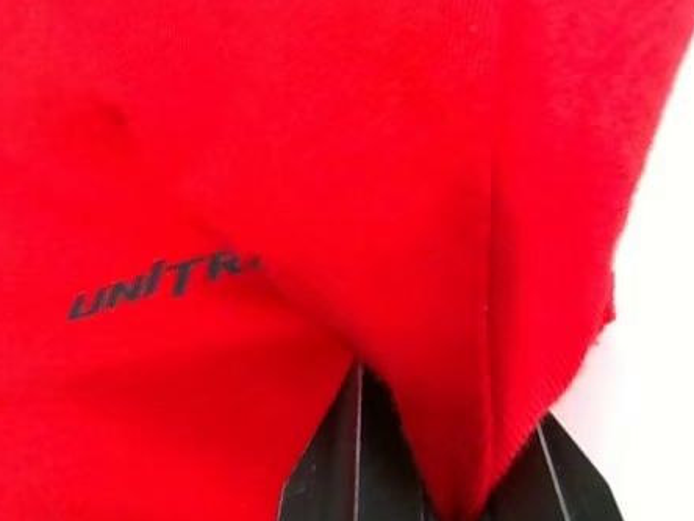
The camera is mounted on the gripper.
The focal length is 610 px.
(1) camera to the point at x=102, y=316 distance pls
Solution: Approximately 0.118 metres.
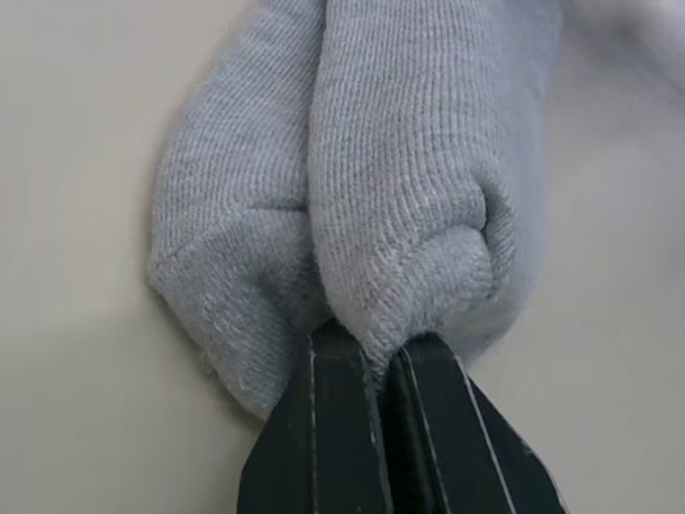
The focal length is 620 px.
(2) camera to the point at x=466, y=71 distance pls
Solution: Approximately 0.110 metres.
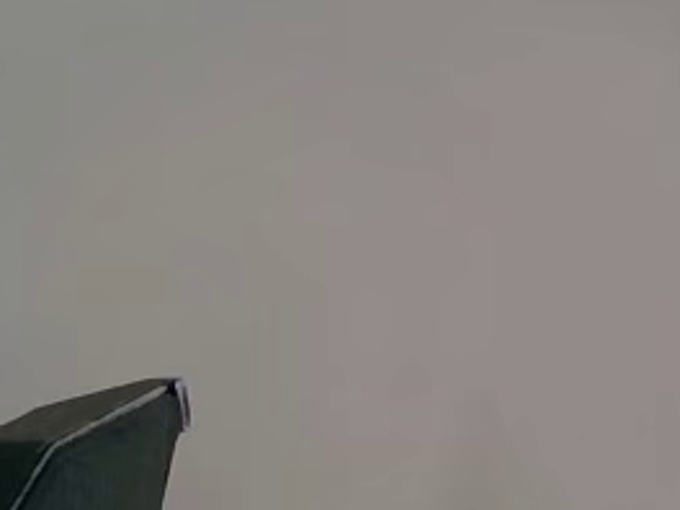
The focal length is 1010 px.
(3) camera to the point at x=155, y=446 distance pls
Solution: Approximately 0.098 metres.
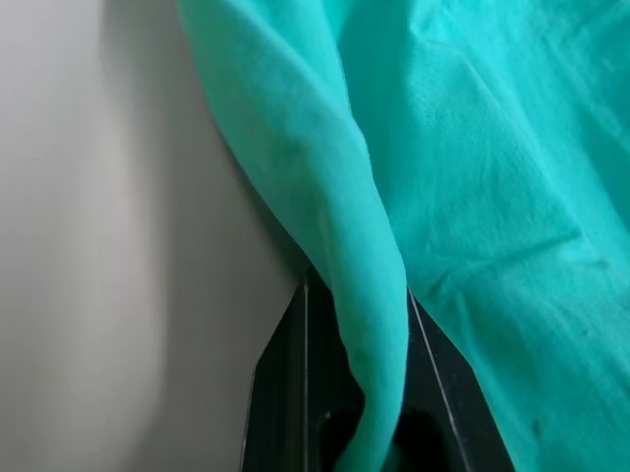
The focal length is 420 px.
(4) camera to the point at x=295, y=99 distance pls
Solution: Approximately 0.067 metres.
